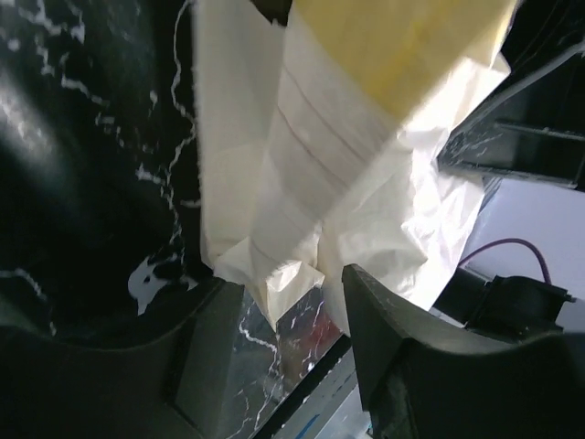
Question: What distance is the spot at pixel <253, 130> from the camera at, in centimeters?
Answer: 11.8

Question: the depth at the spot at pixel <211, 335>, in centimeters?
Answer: 10.1

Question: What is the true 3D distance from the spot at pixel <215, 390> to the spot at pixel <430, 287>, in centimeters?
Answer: 10.8

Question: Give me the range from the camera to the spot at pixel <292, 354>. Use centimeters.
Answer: 24.7

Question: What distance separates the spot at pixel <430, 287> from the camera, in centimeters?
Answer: 16.7

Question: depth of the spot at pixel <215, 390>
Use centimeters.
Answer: 10.7

